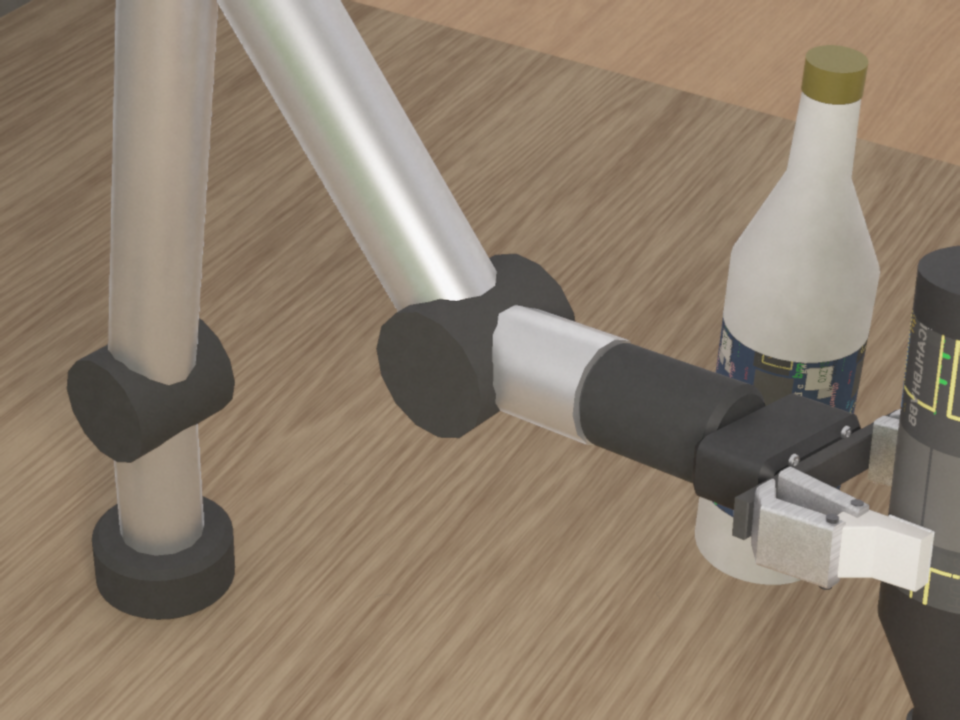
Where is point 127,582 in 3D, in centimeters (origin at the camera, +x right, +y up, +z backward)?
(-18.4, -11.6, -99.8)

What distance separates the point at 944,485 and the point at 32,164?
37.10 inches

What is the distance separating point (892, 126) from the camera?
9.764 feet

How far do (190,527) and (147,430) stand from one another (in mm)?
88

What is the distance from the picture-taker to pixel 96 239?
1327mm

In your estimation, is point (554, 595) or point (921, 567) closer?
point (921, 567)

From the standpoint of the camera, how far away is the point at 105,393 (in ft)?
3.086

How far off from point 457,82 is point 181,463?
2.114ft

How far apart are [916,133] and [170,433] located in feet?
7.236

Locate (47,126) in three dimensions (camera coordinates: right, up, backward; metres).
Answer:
(-0.330, 0.178, -1.458)

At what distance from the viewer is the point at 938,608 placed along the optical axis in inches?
25.05

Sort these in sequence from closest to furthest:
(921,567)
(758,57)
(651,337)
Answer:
(921,567) < (651,337) < (758,57)

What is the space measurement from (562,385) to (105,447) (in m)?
0.316

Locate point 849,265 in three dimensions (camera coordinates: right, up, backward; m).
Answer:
(0.184, 0.047, -0.950)

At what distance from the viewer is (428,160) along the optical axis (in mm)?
781

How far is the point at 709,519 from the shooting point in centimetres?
105.7

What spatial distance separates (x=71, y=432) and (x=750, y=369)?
1.374ft

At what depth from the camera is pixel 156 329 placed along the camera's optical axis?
3.010ft

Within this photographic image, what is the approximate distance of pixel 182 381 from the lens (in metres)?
0.948

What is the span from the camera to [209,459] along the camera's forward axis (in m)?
1.129

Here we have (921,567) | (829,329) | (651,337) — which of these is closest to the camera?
(921,567)

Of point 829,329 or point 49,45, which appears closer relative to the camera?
point 829,329
